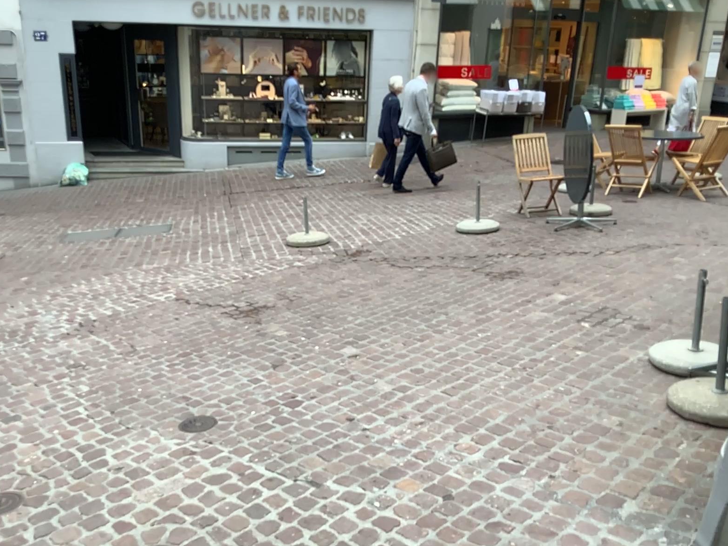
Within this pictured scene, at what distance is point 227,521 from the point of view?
272cm

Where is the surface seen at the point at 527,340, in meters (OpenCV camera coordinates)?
(0.99, 0.41, 4.53)

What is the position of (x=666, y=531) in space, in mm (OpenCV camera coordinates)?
(1034, 885, 2539)

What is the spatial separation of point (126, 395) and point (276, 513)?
1.56m

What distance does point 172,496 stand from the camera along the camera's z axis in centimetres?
291

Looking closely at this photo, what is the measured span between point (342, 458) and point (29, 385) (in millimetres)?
2145

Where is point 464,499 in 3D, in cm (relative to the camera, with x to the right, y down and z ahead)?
(38, 86, 279)

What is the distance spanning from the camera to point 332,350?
4.49m

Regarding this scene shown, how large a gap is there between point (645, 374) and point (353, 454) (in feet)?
5.64

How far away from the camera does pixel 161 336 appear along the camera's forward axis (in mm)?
4925

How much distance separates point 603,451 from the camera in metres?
3.12

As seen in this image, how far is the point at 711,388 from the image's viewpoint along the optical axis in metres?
3.48

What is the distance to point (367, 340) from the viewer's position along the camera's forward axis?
15.2 feet

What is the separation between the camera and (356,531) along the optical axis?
2617 mm

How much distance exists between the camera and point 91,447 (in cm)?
337
